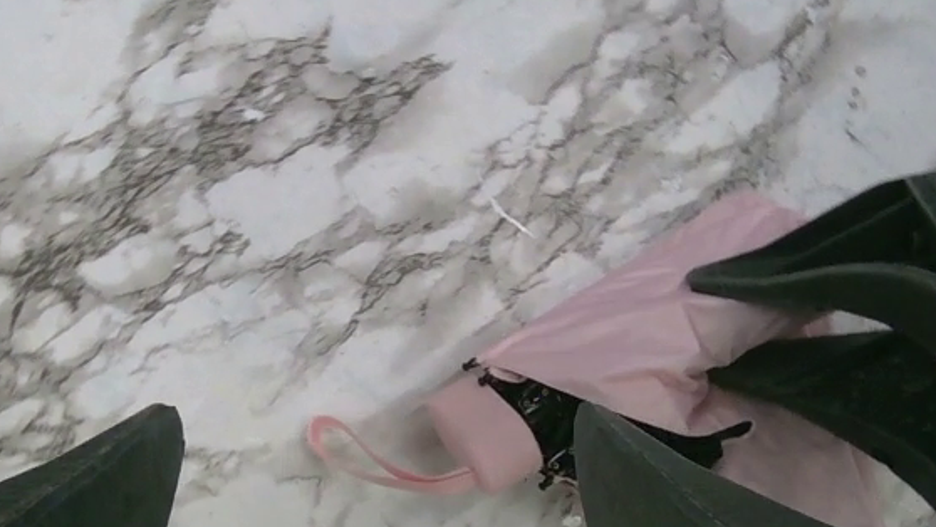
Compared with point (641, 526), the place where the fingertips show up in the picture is higher.
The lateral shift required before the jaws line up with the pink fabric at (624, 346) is 88 mm right.
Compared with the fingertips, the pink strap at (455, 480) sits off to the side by 24 mm right.
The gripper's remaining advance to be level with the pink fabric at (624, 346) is 87 mm.
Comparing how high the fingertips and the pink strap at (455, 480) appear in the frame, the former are higher.
